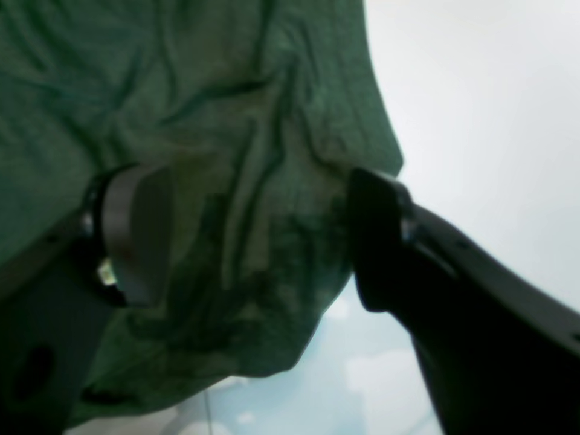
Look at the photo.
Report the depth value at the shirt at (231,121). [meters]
0.162m
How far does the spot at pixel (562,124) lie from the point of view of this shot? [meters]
0.206m
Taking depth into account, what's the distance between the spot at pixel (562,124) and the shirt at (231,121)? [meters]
0.190m
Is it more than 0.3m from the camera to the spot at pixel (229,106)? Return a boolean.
False
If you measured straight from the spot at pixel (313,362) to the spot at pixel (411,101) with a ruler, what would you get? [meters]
0.174m
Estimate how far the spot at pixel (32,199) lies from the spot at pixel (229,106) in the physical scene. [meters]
0.108m
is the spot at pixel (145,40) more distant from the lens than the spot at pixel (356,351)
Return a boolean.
False
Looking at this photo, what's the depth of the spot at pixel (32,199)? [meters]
0.152m
